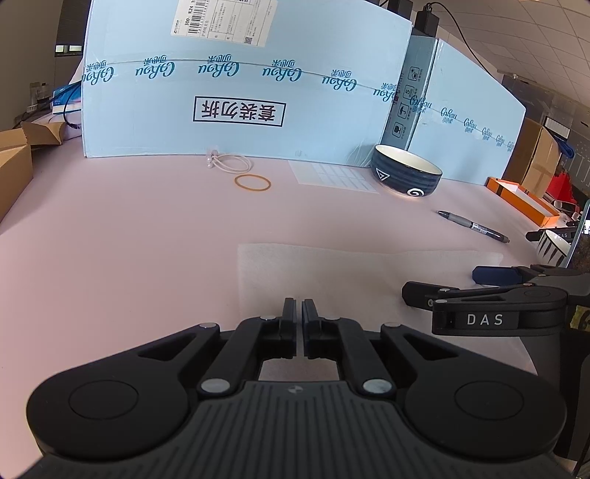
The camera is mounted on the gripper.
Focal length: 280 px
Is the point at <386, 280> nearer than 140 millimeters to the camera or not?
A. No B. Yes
A.

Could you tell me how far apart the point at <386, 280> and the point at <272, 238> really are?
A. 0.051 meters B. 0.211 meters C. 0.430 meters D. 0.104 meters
D.

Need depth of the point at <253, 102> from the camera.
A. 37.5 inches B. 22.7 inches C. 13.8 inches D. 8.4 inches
C.

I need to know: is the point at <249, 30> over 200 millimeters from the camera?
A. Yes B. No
A.

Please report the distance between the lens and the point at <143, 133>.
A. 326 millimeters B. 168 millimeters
A.

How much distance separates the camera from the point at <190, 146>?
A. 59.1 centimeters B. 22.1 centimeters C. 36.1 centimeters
C.

